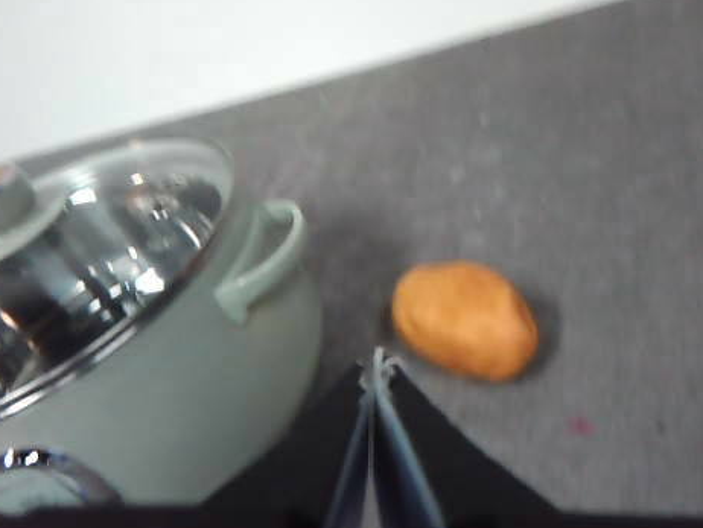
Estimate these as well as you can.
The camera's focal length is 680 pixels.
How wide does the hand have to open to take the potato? 8.6cm
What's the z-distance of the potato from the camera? 35.8cm
